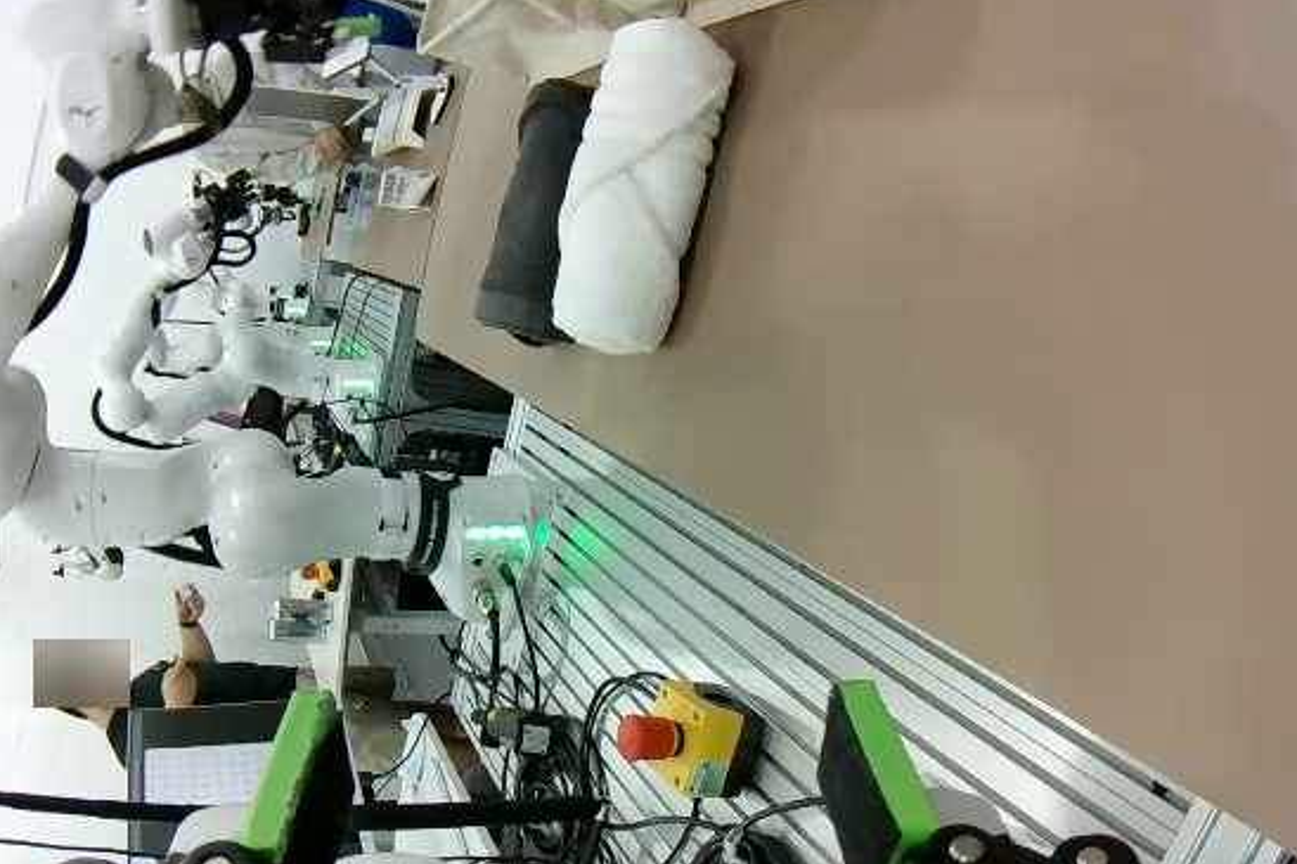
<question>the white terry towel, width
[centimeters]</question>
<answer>8.3 centimeters</answer>
